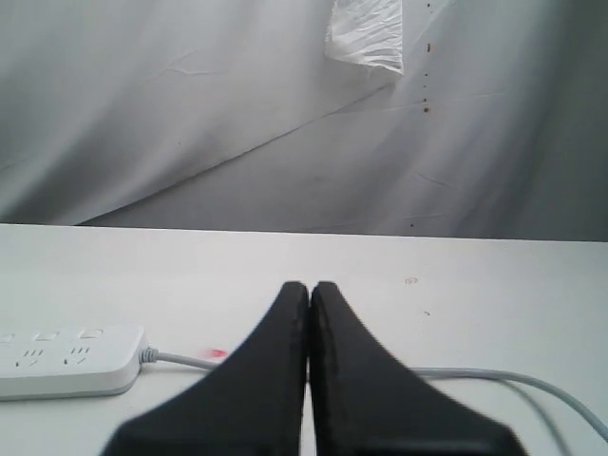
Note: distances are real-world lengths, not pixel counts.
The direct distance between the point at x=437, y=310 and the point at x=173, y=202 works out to 28.5 inches.
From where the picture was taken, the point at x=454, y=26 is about 36.5 inches away.
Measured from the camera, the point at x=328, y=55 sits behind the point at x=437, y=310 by 16.3 inches.
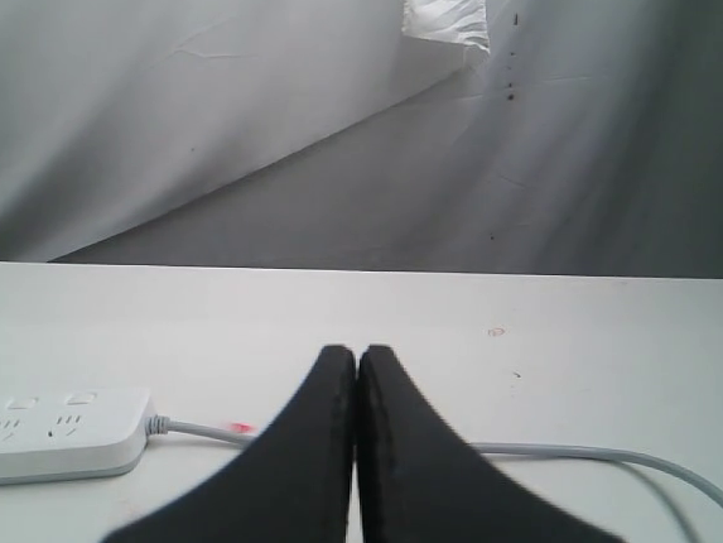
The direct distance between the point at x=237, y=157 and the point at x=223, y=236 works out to 5.8 inches.
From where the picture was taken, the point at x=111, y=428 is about 17.1 inches away.
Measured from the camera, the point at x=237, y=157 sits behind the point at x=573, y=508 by 24.4 inches.
